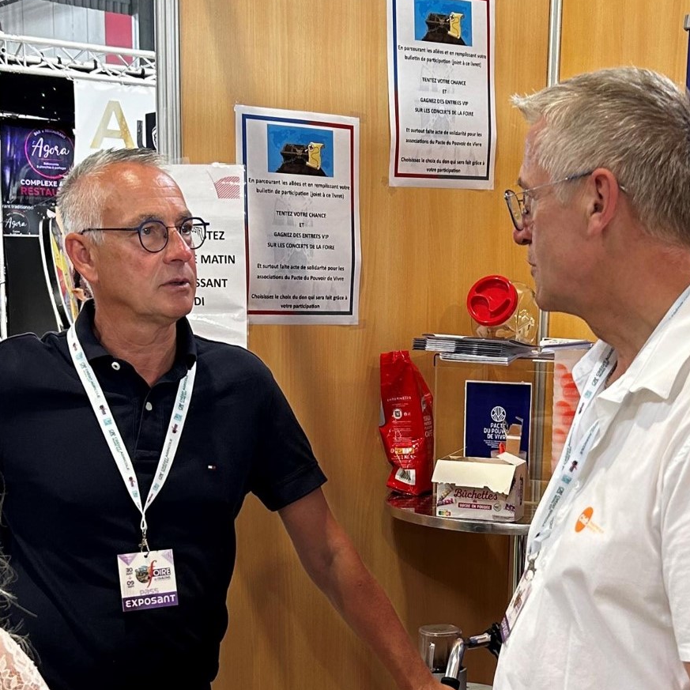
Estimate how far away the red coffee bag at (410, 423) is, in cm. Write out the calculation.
Endpoints: (406, 350), (406, 495)
Physical size ≈ 36.0 cm
Size in the image = 495 − 350 = 145 px
Focal length ≈ 1020 px
Distance = focal length × physical size ÷ size in the image = 1020 × 36.0 ÷ 145 = 253.2 cm
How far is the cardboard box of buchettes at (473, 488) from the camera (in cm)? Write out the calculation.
Endpoints: (433, 488), (524, 488)
Physical size ≈ 21.0 cm
Size in the image = 524 − 433 = 91 px
Distance = focal length × physical size ÷ size in the image = 1020 × 21.0 ÷ 91 = 235.4 cm
